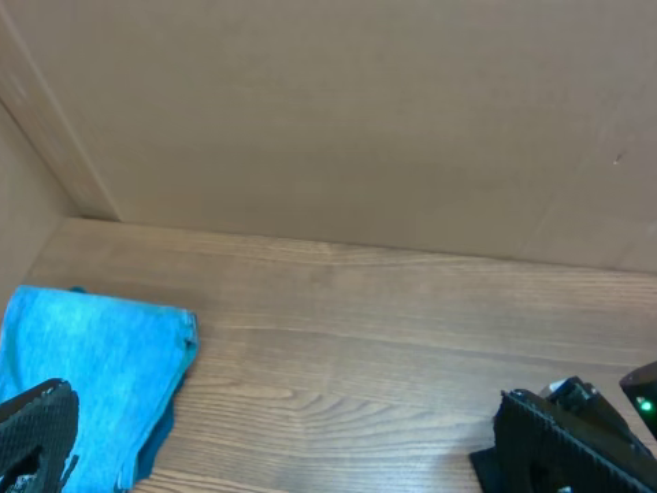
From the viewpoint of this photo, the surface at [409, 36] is 45cm away.
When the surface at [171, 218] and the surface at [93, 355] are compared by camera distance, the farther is the surface at [171, 218].
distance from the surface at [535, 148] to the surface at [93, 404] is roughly 62cm
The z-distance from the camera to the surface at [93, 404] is 51cm.
